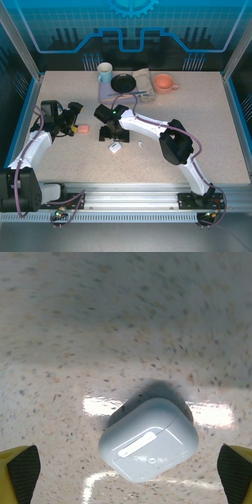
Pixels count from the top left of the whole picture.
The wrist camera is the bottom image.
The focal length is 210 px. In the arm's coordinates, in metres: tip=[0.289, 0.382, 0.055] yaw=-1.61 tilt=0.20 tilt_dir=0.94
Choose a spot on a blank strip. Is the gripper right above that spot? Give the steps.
Blank strip: at (137, 445)
Where the gripper would land: (135, 425)
Gap right in the picture ≈ 0.001 m
Gap up in the picture ≈ -0.012 m
Picture right, in the arm's axes = (cos(yaw), sin(yaw)) = (cos(-1.61), sin(-1.61)) = (-0.039, -0.999)
Picture up, in the arm's axes = (-sin(yaw), cos(yaw)) = (0.999, -0.039)
Move = gap right * picture right + gap up * picture up = 0.001 * (-0.039, -0.999) + (-0.012) * (0.999, -0.039) = (-0.012, -0.001) m
Target = tip + move = (0.289, 0.382) + (-0.012, -0.001) = (0.277, 0.381) m
Length of the move = sqrt((-0.012)^2 + (-0.001)^2) = 0.012 m
Lined up (within 0.02 m)? 0.012 < 0.02, so yes
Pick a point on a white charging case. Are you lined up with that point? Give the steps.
White charging case: at (148, 439)
Where the gripper would land: (135, 425)
Gap right in the picture ≈ 0.007 m
Gap up in the picture ≈ -0.009 m
Picture right, in the arm's axes = (cos(yaw), sin(yaw)) = (cos(-1.61), sin(-1.61)) = (-0.039, -0.999)
Picture up, in the arm's axes = (-sin(yaw), cos(yaw)) = (0.999, -0.039)
Move = gap right * picture right + gap up * picture up = 0.007 * (-0.039, -0.999) + (-0.009) * (0.999, -0.039) = (-0.009, -0.007) m
Target = tip + move = (0.289, 0.382) + (-0.009, -0.007) = (0.280, 0.375) m
Length of the move = sqrt((-0.009)^2 + (-0.007)^2) = 0.011 m
Lined up (within 0.02 m)? 0.011 < 0.02, so yes
